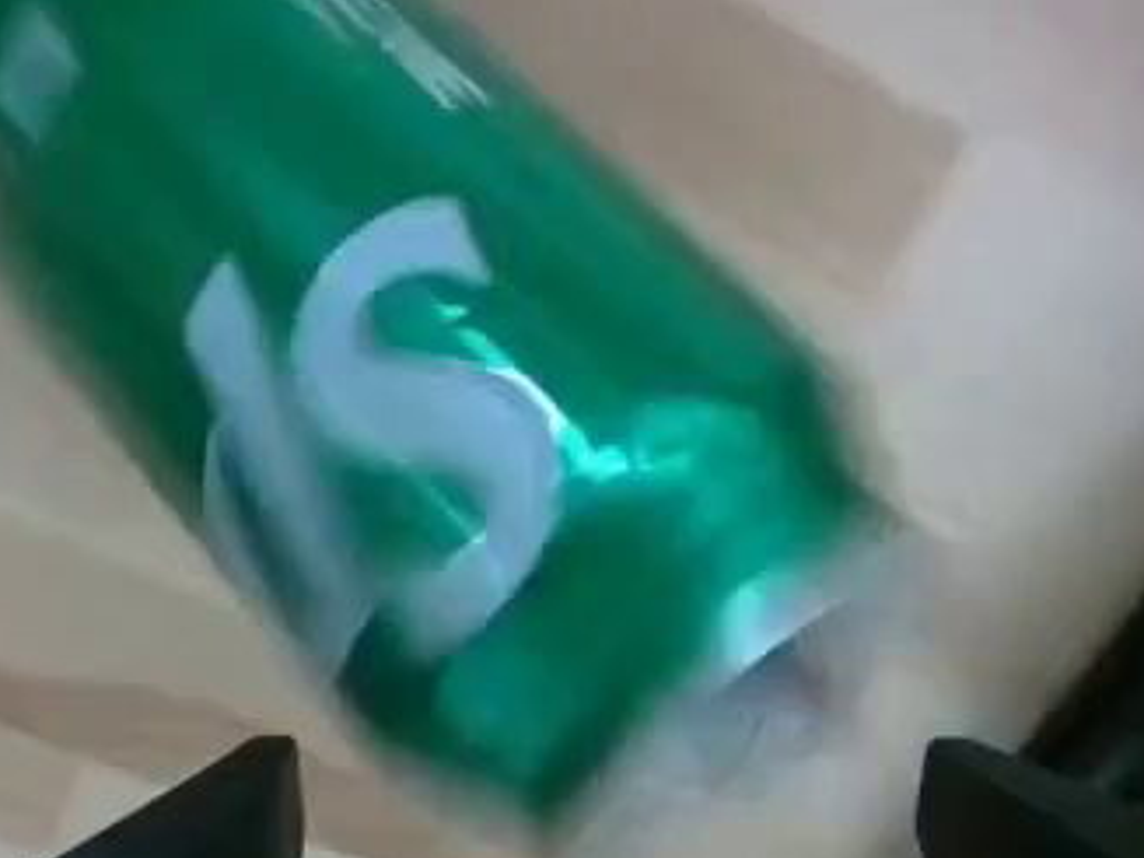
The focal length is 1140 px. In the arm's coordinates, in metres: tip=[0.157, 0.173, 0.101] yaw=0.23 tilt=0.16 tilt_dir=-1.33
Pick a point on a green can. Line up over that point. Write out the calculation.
Green can: at (421, 443)
Going straight down, the gripper lands at: (595, 410)
Gap right in the image ~ -0.020 m
Gap up in the image ~ 0.033 m (as if seen from straight overhead; perspective puts the point's pixel below the landing spot)
Image right, in the arm's axes = (cos(yaw), sin(yaw)) = (cos(0.23), sin(0.23)) = (0.974, 0.228)
Image up, in the arm's axes = (-sin(yaw), cos(yaw)) = (-0.228, 0.974)
Move = gap right * image right + gap up * image up = -0.020 * (0.974, 0.228) + 0.033 * (-0.228, 0.974) = (-0.027, 0.028) m
Goal = tip + move = (0.157, 0.173) + (-0.027, 0.028) = (0.130, 0.201) m
Length of the move = sqrt((-0.027)**2 + 0.028**2) = 0.039 m
Lined up already (within 0.02 m)? 0.039 >= 0.02, so no
